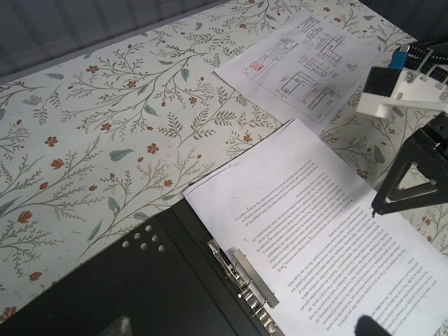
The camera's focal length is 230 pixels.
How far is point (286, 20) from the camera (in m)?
0.493
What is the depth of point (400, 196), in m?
0.280
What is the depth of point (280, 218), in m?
0.298
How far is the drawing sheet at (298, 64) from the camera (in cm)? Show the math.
Physical size ≈ 20.6 cm
Edge pixels: (262, 39), (348, 99)
Apparent size = √((348 − 262)² + (99 − 39)²) = 105 px
Depth = focal length × physical size / apparent size = 230 × 20.6 / 105 = 45.1 cm
